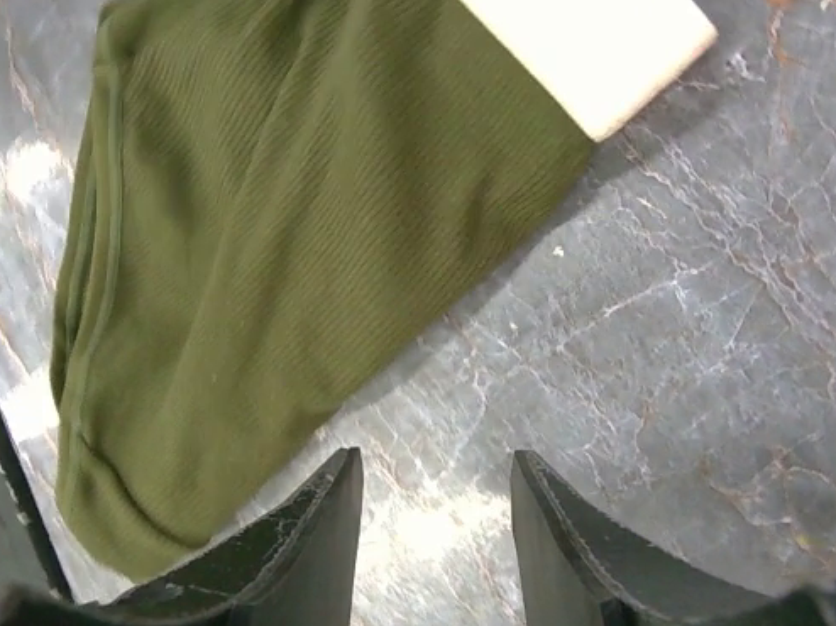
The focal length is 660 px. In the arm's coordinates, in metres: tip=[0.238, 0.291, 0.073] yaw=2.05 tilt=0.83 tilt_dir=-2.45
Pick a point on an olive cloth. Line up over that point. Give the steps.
Olive cloth: at (322, 148)
Where the gripper would land: (480, 429)
Error right in the image: about -0.039 m
Error up in the image: about 0.081 m
Image right, in the arm's axes = (cos(yaw), sin(yaw)) = (cos(2.05), sin(2.05)) = (-0.461, 0.887)
Image up, in the arm's axes = (-sin(yaw), cos(yaw)) = (-0.887, -0.461)
Move = error right * image right + error up * image up = -0.039 * (-0.461, 0.887) + 0.081 * (-0.887, -0.461) = (-0.054, -0.072) m
Target = tip + move = (0.238, 0.291) + (-0.054, -0.072) = (0.184, 0.219) m
Distance to move = sqrt((-0.054)^2 + (-0.072)^2) = 0.090 m
Lined up before the move (within 0.02 m)? 0.090 >= 0.02, so no
